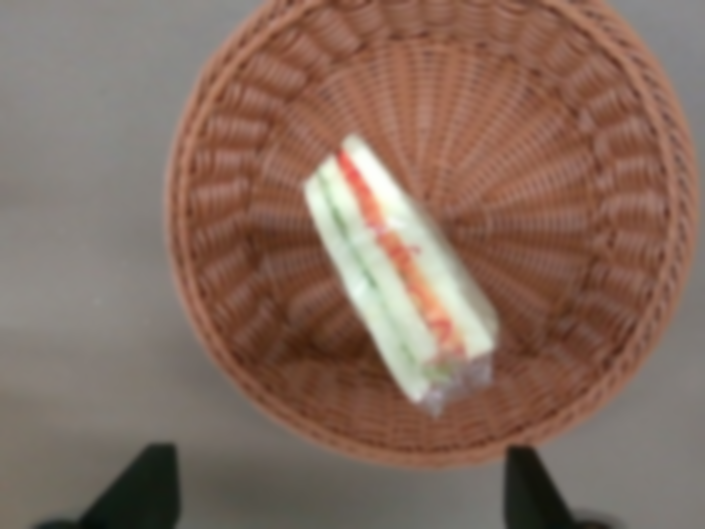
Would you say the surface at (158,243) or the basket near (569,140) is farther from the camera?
The surface at (158,243)
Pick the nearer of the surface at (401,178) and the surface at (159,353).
The surface at (401,178)
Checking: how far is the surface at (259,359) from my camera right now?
Approximately 347 millimetres
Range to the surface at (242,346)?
Approximately 342 millimetres
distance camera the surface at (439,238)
Approximately 278 millimetres
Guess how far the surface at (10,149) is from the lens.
Approximately 371 millimetres
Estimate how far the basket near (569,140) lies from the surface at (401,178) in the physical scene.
Approximately 102 millimetres
